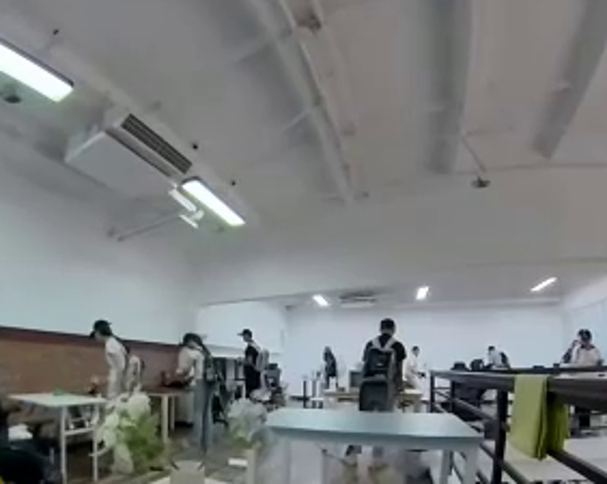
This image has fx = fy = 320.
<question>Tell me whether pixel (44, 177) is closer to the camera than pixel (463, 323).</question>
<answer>yes</answer>
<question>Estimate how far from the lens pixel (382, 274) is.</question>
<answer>Approximately 15.1 ft.</answer>
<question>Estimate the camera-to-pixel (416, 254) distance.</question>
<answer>The camera is 15.0 ft from pixel (416, 254).</answer>
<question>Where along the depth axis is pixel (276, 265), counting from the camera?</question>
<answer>Approximately 16.3 ft.</answer>
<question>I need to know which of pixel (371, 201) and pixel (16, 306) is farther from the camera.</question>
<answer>Pixel (371, 201).</answer>
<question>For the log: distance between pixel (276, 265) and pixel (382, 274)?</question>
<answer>I'd say 4.8 ft.</answer>
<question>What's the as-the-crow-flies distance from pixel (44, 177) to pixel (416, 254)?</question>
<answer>About 15.0 ft, straight-line.</answer>
